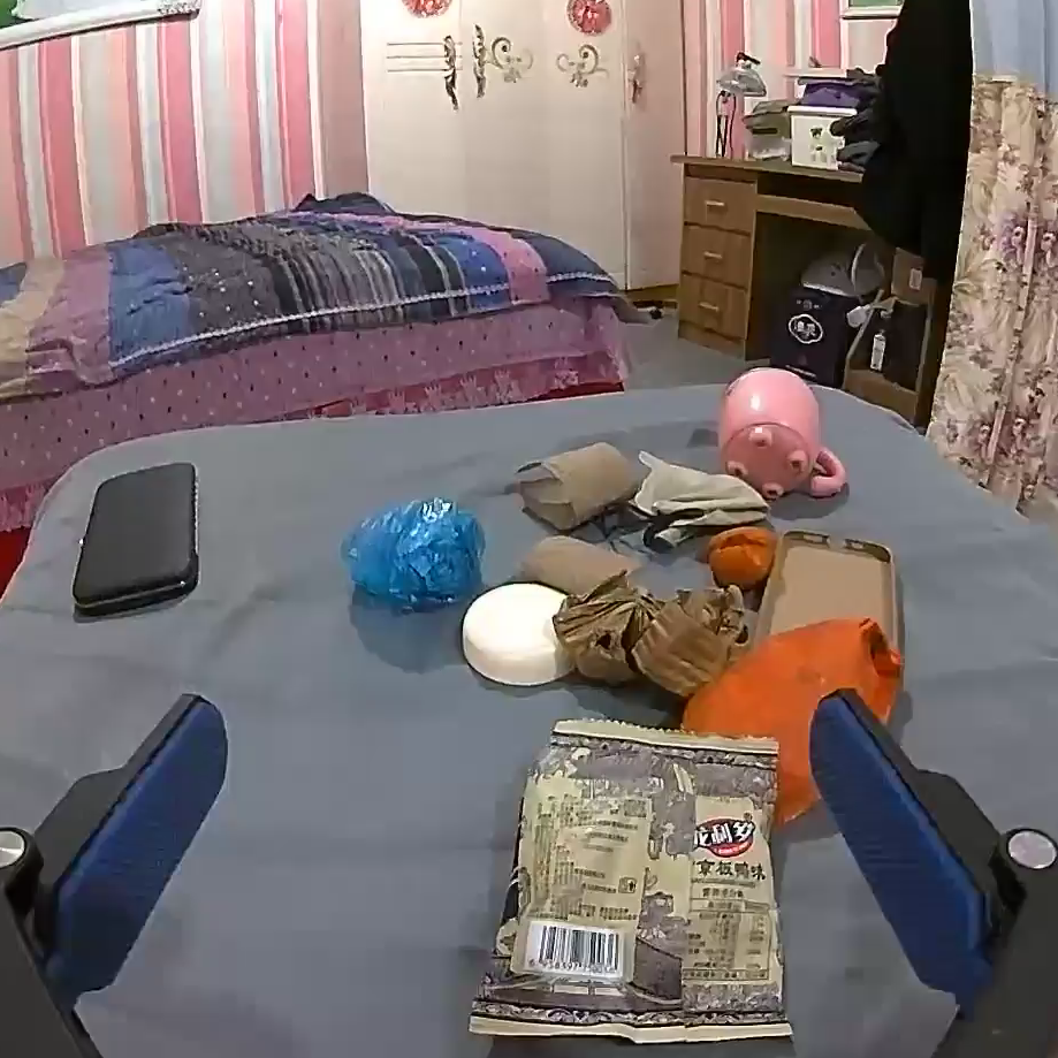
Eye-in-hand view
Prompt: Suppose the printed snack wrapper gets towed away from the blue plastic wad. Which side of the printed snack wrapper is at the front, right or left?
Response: right

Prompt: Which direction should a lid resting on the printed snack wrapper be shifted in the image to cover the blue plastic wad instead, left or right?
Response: left

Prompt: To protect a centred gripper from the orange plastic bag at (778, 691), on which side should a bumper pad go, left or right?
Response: right

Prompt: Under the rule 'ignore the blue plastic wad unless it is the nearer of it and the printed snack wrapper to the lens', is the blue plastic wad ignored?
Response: yes

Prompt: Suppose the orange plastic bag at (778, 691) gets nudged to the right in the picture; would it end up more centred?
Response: no

